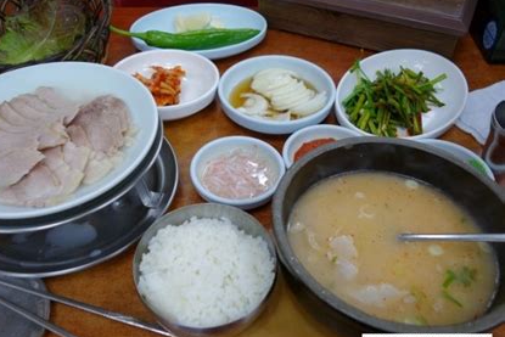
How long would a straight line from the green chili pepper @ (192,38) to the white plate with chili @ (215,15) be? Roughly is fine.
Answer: About 7 cm, straight-line.
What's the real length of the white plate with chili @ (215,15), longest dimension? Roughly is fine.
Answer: Roughly 14 cm at its longest.
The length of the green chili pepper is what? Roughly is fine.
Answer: I'd say 15 cm.
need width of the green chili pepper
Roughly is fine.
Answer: 2 cm or so.
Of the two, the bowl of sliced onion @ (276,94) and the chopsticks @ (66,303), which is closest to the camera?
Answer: The nearer one is the chopsticks.
